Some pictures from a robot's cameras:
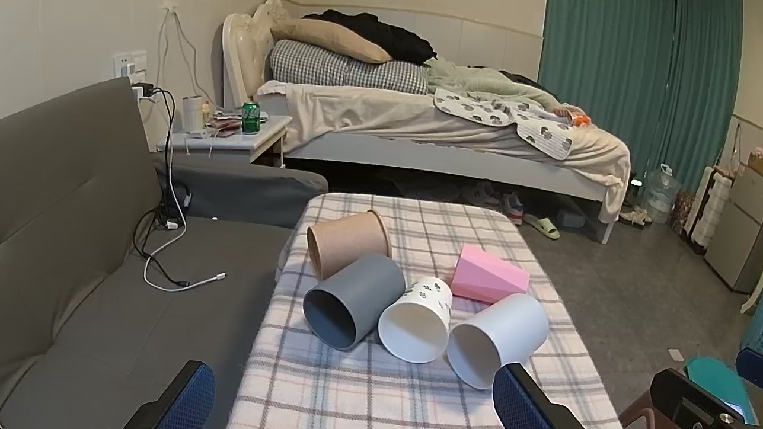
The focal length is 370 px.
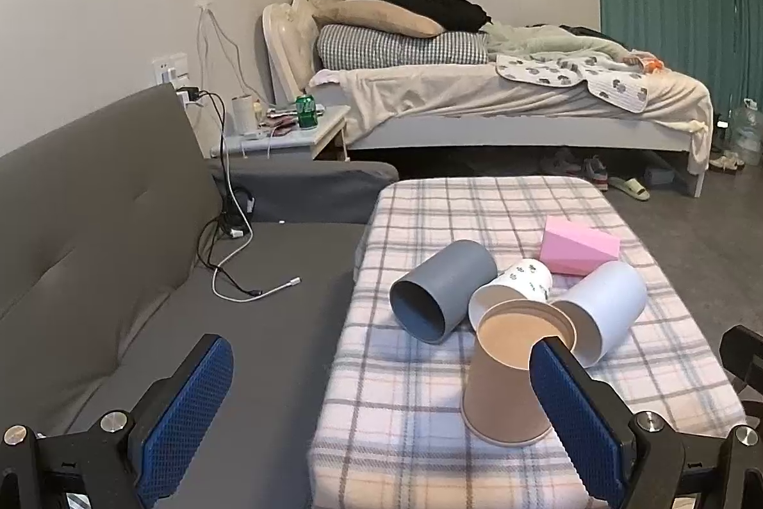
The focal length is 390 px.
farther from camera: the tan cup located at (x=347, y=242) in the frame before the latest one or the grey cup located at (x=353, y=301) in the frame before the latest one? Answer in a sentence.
It would be the tan cup.

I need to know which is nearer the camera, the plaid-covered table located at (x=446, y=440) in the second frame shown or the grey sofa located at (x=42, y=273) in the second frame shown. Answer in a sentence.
The plaid-covered table is nearer the lens.

